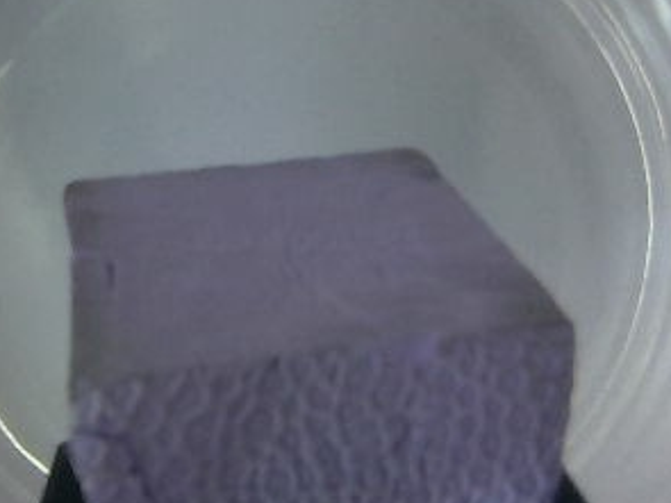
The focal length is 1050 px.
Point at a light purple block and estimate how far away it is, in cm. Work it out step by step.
Location: (324, 374)
Endpoints: (75, 408), (567, 404)
Size in the image = √((567 − 75)² + (408 − 404)²) = 492 px
True size ≈ 5.6 cm
Distance from the camera = focal length × true size / size in the image = 1050 × 5.6 / 492 = 12.0 cm
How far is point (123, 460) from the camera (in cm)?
11.5
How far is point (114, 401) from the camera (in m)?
0.11
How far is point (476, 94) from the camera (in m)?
0.21
